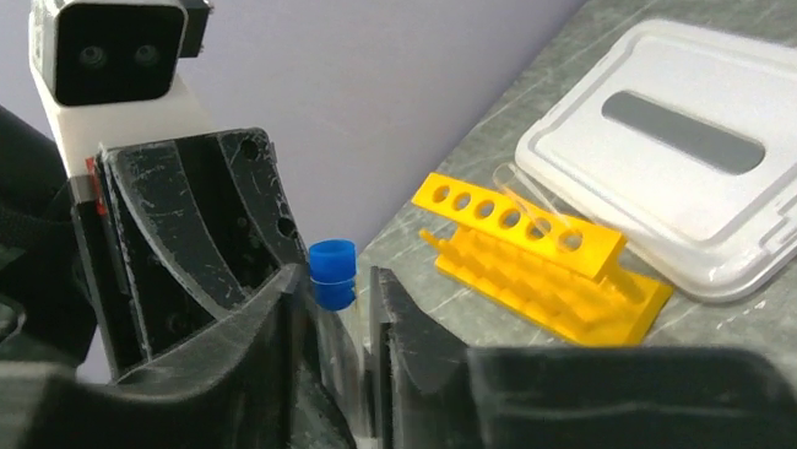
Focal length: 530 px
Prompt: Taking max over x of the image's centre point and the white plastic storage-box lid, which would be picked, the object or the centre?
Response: The object.

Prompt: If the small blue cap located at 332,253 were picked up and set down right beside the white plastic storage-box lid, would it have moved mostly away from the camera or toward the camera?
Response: Away from the camera.

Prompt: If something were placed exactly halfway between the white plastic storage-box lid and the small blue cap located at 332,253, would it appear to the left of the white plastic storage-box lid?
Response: Yes.

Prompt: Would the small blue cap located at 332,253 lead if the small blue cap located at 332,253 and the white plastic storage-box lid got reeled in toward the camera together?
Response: Yes.

